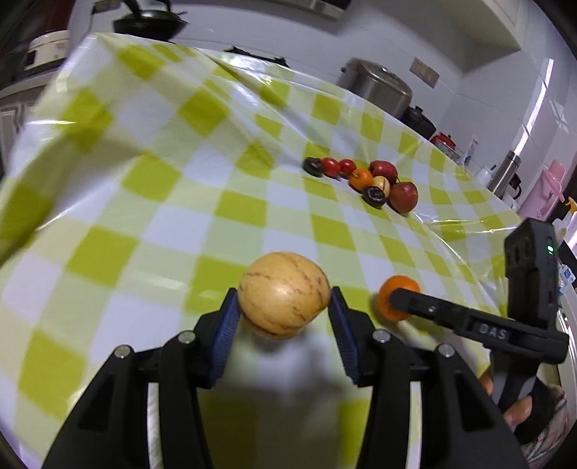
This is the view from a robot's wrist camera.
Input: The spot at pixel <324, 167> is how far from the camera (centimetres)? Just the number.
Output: 41.3
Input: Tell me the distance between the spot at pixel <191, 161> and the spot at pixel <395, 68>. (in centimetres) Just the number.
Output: 110.1
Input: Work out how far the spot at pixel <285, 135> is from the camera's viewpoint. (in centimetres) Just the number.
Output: 40.1
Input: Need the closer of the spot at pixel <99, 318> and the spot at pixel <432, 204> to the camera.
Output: spot at pixel <99, 318>
